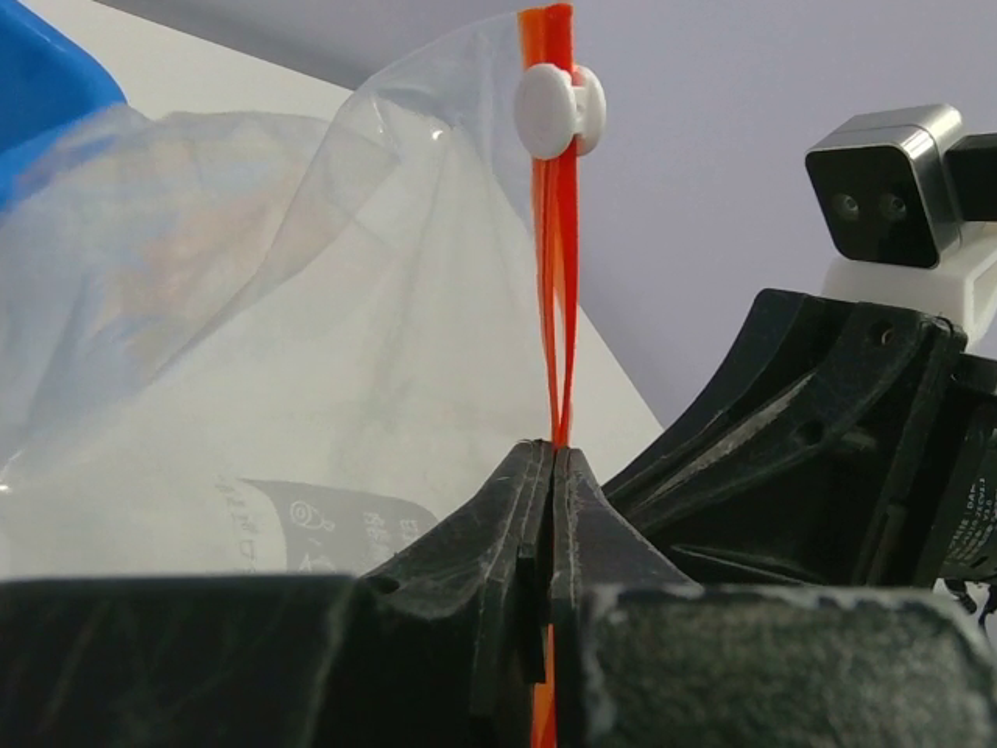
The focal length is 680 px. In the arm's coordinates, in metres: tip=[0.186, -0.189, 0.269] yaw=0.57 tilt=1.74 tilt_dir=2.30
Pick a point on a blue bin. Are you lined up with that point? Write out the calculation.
Blue bin: pixel (5, 84)
Going straight down, the gripper lands: below the picture
Offset right in the picture ~ -0.210 m
Offset up in the picture ~ 0.225 m
Picture right, in the arm's axes = (cos(yaw), sin(yaw)) = (cos(0.57), sin(0.57)) = (0.842, 0.540)
Picture up, in the arm's axes = (-sin(yaw), cos(yaw)) = (-0.540, 0.842)
Move = offset right * picture right + offset up * picture up = -0.210 * (0.842, 0.540) + 0.225 * (-0.540, 0.842) = (-0.298, 0.076) m
Target = tip + move = (0.186, -0.189) + (-0.298, 0.076) = (-0.112, -0.113) m
Distance to move = sqrt((-0.298)**2 + 0.076**2) = 0.308 m
Lined up (within 0.02 m)? 0.308 >= 0.02, so no
